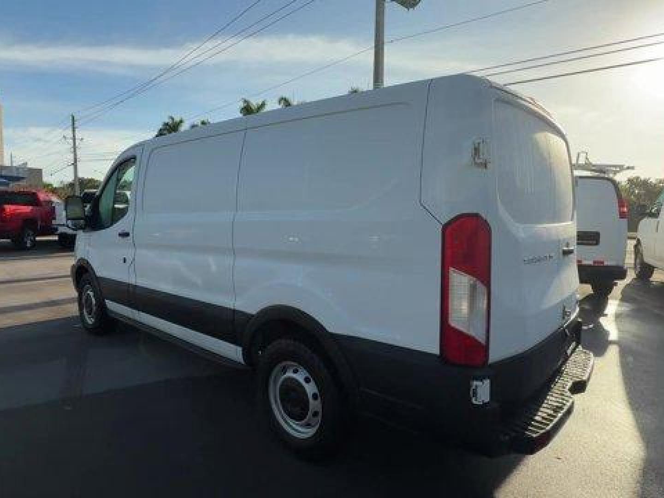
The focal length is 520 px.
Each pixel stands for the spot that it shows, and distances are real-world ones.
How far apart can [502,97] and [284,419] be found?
248 centimetres

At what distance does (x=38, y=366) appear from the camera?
210 inches

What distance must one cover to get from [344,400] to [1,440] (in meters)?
2.48

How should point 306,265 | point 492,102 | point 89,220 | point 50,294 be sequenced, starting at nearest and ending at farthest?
point 492,102 → point 306,265 → point 89,220 → point 50,294

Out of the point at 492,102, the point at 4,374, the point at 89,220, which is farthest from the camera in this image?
the point at 89,220

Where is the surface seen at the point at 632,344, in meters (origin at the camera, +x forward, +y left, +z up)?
(6.46, -3.68, -1.17)

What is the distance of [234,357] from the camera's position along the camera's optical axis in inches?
164

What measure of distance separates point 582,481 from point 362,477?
1357 mm

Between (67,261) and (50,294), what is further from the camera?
(67,261)

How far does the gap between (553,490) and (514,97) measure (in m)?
2.34

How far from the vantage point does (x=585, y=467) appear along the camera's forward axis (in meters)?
3.42

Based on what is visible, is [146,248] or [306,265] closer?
[306,265]

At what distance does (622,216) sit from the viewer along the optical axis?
335 inches

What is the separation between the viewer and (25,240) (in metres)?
17.9

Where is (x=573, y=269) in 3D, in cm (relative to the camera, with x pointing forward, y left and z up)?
(392, -179, -15)

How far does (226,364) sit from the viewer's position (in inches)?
169

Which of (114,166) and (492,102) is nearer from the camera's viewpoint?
(492,102)

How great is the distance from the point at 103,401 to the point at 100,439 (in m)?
0.76

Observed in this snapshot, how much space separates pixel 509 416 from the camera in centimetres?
281

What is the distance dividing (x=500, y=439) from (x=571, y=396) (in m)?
0.96

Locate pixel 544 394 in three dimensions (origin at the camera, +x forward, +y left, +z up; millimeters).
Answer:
(3228, -1302, -891)

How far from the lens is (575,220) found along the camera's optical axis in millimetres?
4098

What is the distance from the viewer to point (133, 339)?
6426 millimetres
